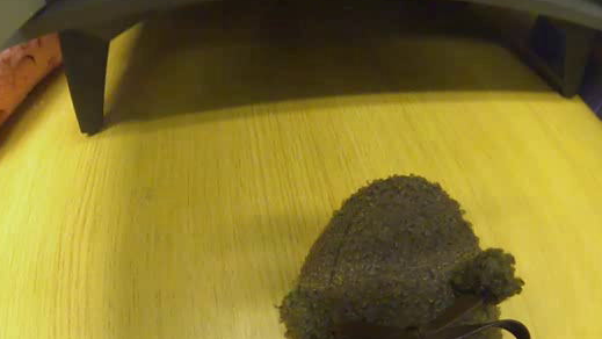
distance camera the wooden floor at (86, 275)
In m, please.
0.192m
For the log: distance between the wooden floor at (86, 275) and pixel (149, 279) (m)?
0.044m
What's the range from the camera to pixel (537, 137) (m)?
0.282m
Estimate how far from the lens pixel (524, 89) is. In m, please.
0.331m
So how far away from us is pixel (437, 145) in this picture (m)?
0.268m
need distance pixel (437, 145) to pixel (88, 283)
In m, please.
0.265m
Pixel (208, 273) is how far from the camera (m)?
0.197m
